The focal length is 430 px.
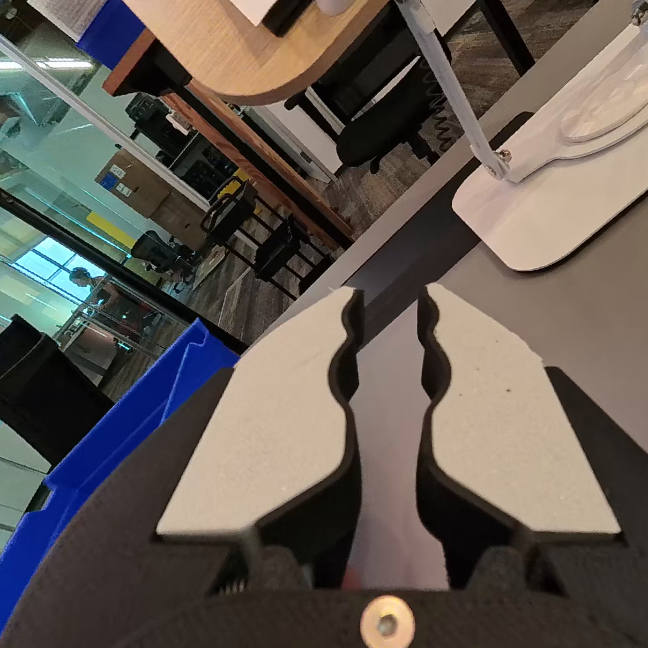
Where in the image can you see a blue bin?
(110, 452)

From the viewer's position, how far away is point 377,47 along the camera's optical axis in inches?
67.82

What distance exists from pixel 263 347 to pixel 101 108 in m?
5.721

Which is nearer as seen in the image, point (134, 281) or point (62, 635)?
point (62, 635)

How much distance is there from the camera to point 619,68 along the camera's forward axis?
10.48 inches

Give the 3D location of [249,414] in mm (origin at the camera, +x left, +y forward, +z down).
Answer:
(13, 85, 17)

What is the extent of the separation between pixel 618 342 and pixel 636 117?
151 mm

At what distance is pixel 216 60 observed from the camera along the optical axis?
0.214 meters

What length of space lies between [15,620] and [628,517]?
0.272 feet

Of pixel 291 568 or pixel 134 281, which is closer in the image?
pixel 291 568

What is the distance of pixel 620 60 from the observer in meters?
0.272

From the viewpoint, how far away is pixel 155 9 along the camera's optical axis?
0.762ft

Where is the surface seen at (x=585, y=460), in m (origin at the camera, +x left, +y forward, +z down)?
(-0.044, 0.066, 0.023)

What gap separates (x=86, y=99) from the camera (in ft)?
15.972

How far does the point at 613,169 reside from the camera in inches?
8.77

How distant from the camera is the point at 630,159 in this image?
0.217 metres
